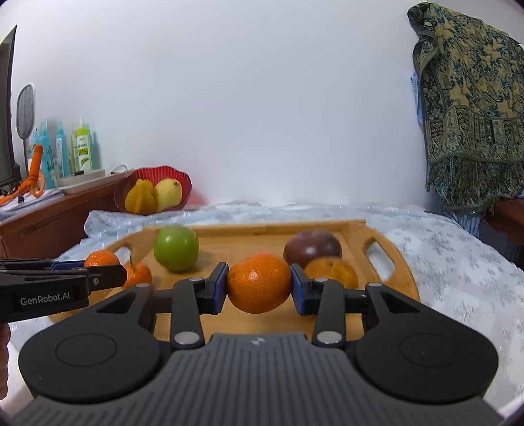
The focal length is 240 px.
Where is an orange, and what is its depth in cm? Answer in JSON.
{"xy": [259, 281], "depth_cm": 11.6}
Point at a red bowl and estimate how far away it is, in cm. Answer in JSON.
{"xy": [155, 175], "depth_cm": 68.6}
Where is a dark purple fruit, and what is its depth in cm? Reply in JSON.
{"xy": [308, 246], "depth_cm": 25.1}
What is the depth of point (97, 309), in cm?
6.4
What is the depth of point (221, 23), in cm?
59.5
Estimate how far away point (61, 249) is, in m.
0.41
